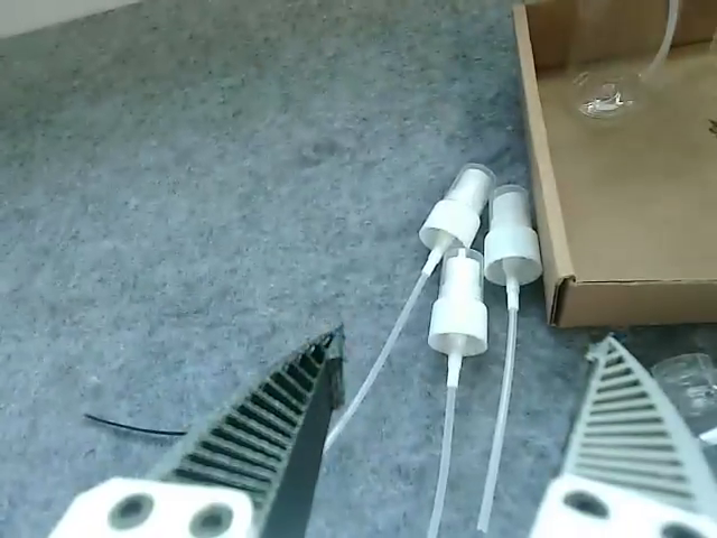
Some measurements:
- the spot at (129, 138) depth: 13.1 inches
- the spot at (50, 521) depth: 8.5 inches
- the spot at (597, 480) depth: 3.2 inches
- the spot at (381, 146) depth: 10.7 inches
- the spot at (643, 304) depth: 6.8 inches
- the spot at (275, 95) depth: 12.4 inches
